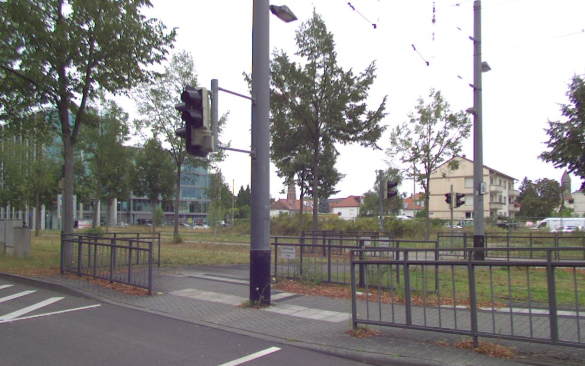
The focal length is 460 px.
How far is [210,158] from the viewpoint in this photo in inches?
988

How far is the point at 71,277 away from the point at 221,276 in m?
3.26

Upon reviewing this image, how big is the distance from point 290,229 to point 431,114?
23.8 m

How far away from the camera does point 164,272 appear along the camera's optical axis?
11062 mm

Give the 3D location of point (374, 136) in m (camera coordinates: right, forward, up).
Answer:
(3.56, 20.63, 1.97)

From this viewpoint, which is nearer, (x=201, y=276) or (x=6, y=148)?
(x=201, y=276)

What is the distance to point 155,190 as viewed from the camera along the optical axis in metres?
48.7

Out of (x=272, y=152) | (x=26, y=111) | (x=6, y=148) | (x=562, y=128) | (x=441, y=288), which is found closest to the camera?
(x=272, y=152)

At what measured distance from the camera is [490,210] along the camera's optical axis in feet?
254

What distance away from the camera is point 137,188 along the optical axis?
47.8m

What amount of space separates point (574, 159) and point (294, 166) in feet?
55.1

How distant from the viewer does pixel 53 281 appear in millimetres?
9178

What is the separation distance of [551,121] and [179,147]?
19960 mm

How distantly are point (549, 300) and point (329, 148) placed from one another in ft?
89.4

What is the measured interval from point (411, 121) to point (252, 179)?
23608 millimetres

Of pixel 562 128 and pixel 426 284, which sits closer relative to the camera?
pixel 426 284

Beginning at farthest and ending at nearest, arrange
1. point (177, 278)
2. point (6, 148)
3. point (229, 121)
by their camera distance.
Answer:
point (6, 148) → point (229, 121) → point (177, 278)

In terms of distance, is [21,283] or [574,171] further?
[574,171]

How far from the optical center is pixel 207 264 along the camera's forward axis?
44.0ft

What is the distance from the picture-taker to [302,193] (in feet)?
119

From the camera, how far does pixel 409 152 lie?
30611 millimetres

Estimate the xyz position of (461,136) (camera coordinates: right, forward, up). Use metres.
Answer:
(10.43, 29.73, 2.81)

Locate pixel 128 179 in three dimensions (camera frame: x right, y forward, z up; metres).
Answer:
(-17.33, 47.78, 0.32)
